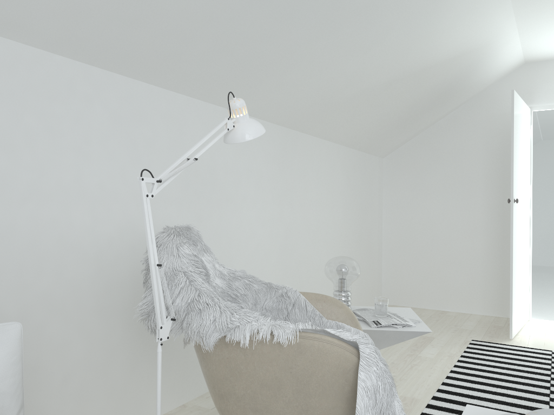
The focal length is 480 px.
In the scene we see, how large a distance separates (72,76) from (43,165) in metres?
0.39

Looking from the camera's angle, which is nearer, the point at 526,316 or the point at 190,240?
the point at 190,240

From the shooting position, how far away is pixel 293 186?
355 centimetres

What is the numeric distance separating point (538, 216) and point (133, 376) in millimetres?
9374

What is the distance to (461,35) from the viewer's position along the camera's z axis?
3.42 meters

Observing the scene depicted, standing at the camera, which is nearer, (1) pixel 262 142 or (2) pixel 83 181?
(2) pixel 83 181

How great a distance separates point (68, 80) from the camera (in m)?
1.92

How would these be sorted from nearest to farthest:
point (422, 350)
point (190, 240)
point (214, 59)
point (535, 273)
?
point (190, 240), point (214, 59), point (422, 350), point (535, 273)

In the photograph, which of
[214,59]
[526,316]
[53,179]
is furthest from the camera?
[526,316]

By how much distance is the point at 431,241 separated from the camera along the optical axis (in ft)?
16.7

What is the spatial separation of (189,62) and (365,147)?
2.75 metres

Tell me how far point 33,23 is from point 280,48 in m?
1.23

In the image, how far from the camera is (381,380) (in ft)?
4.45

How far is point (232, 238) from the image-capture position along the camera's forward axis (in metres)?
2.89

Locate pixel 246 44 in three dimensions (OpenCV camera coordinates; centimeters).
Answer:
(-15, -81, 237)

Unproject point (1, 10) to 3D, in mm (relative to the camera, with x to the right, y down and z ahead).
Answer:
(-916, -657, 1597)

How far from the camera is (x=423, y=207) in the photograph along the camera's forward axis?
16.8ft

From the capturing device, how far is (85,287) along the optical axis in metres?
1.99

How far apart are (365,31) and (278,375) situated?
2.12 m

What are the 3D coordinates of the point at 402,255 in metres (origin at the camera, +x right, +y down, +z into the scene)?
(1.37, 0.53, 5.24)

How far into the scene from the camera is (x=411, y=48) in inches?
128

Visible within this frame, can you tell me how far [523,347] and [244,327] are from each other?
3120mm

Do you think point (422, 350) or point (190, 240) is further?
point (422, 350)
